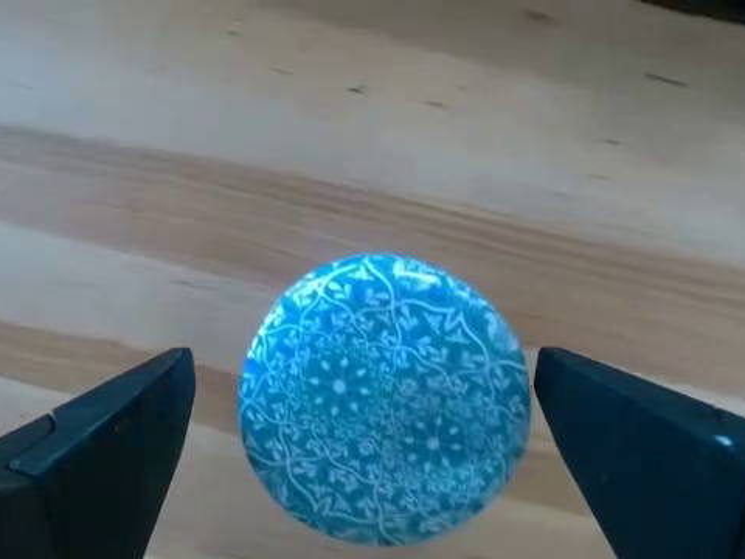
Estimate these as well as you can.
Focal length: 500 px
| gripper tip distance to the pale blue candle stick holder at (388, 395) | 9 mm. |
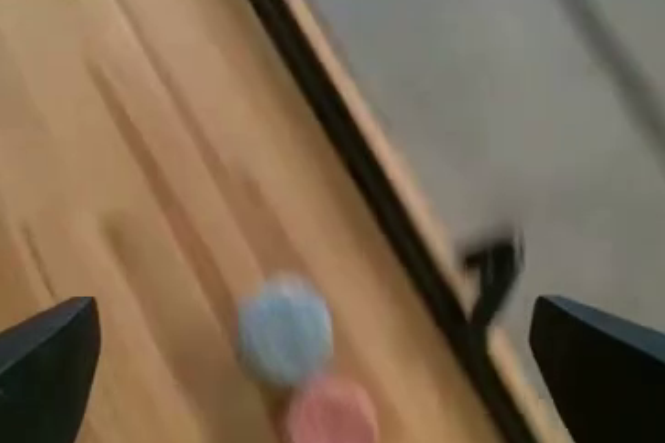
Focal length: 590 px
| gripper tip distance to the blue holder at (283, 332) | 273 mm. |
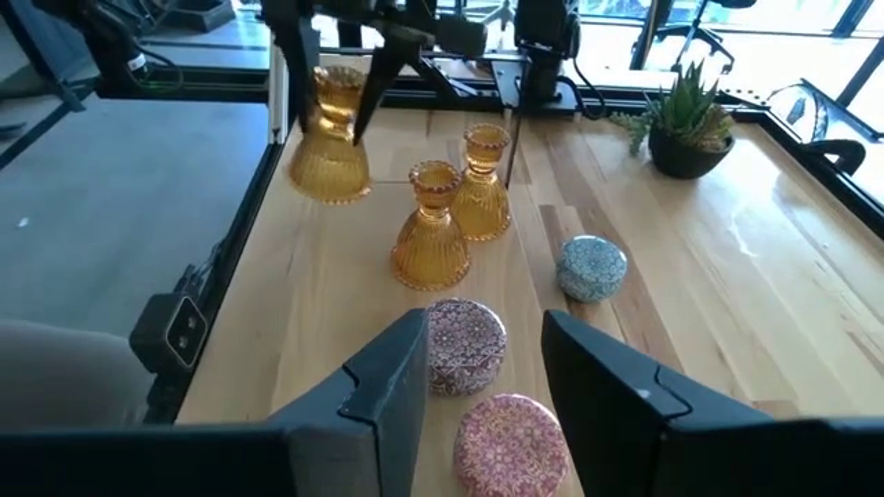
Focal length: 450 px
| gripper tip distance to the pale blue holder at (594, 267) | 322 mm. |
